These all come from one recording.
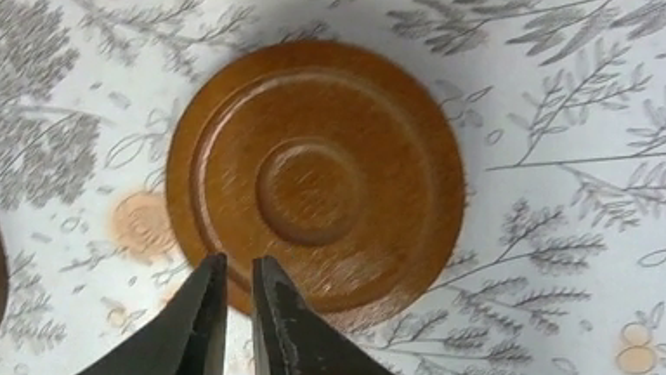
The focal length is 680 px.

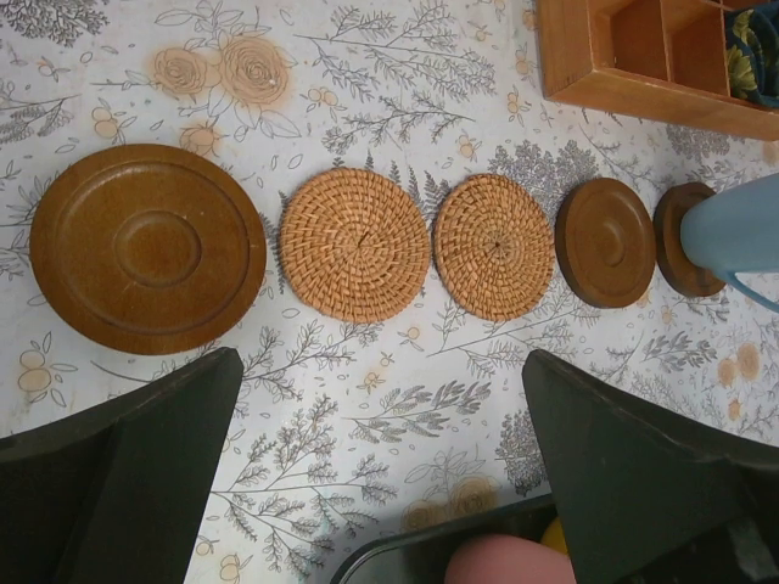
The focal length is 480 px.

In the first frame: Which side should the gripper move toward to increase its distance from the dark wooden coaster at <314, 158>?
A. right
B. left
B.

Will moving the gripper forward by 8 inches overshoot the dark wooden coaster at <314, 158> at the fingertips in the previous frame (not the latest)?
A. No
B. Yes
B.

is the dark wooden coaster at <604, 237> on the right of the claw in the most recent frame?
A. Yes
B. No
A.

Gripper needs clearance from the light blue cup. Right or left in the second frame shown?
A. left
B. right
A.

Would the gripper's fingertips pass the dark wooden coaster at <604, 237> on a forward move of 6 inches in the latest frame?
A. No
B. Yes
A.

